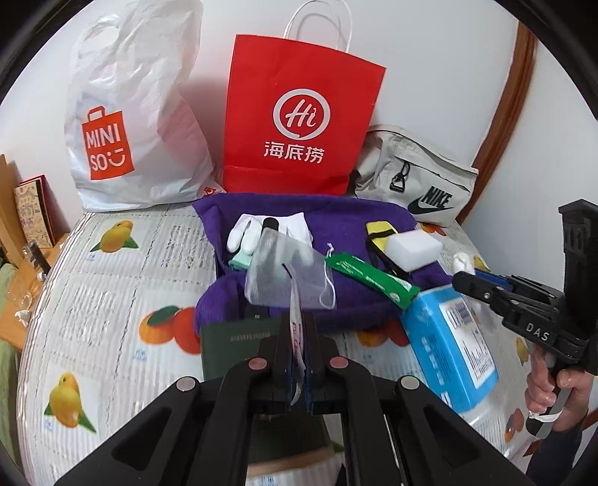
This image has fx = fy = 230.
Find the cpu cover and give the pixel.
no cpu cover visible
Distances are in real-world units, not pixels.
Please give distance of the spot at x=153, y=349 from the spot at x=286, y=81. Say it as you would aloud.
thirty-seven centimetres
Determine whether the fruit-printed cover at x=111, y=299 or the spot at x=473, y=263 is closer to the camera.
the fruit-printed cover at x=111, y=299
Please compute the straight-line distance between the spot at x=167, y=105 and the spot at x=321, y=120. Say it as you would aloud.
twenty-two centimetres
